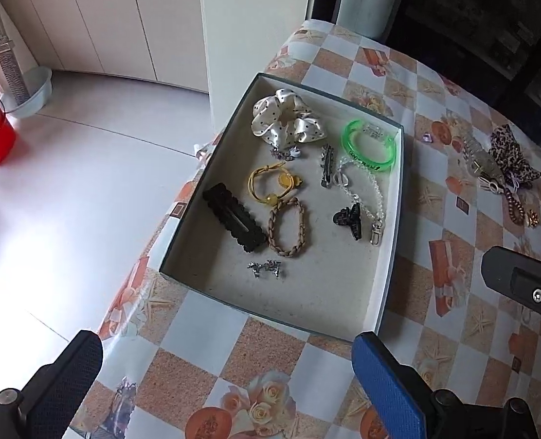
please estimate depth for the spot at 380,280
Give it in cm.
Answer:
about 29.2 cm
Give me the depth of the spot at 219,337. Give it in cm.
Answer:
about 26.6 cm
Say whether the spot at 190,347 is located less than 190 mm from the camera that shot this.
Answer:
no
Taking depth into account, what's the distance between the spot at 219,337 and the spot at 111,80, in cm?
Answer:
about 135.6 cm
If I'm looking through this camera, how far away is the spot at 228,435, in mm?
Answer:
about 228 mm
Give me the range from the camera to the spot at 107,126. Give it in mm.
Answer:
about 1047 mm
